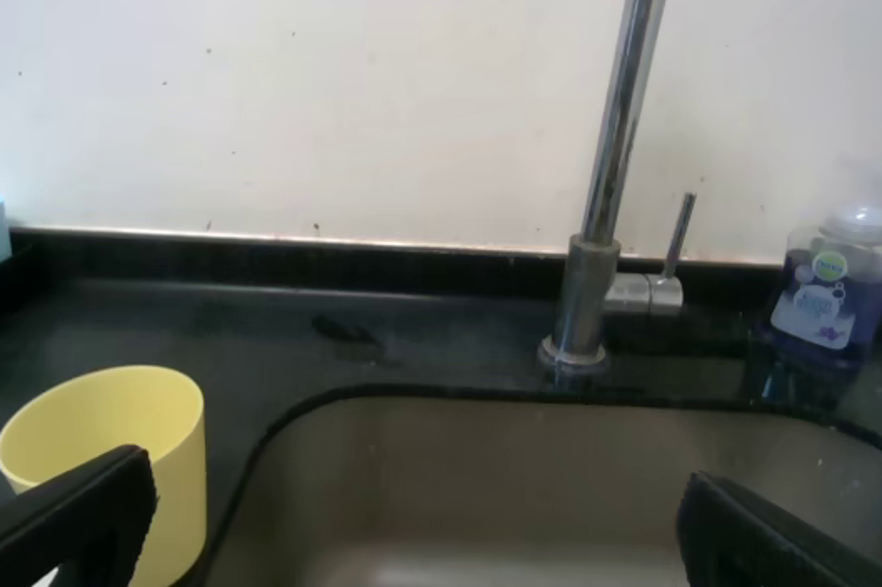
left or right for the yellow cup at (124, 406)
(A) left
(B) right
A
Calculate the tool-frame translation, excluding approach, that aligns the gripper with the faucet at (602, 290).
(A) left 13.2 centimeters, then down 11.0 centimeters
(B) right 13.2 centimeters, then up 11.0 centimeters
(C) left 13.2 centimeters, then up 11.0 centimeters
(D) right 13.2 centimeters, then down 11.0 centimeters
D
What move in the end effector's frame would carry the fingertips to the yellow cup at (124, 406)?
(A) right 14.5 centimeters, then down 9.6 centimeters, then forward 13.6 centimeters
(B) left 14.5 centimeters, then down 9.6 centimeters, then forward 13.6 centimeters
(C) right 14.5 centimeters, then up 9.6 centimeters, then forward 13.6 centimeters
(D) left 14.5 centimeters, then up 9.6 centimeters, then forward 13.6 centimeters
B
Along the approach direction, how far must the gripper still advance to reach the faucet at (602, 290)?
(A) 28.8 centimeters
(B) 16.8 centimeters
A
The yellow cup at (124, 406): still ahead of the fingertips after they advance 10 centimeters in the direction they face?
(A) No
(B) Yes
B
